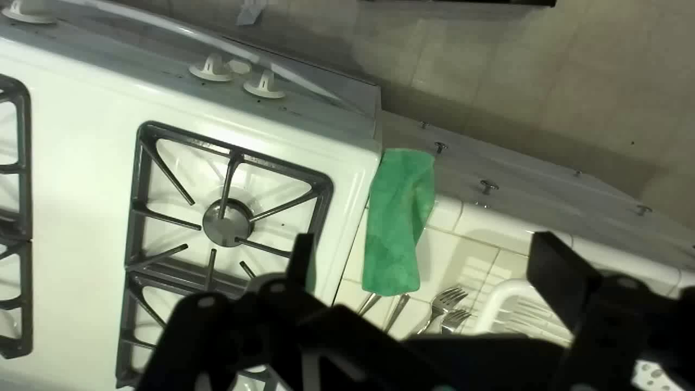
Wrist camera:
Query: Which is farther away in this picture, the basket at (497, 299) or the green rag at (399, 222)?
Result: the green rag
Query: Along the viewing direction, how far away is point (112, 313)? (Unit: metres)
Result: roughly 0.626 m
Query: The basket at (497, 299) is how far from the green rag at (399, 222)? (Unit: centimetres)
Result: roughly 14.4 cm
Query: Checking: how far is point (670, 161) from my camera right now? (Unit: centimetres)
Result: roughly 133.5 cm
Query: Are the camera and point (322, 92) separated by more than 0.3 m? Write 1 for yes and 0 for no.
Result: 1
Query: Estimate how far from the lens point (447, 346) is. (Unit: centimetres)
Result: roughly 9.3 cm
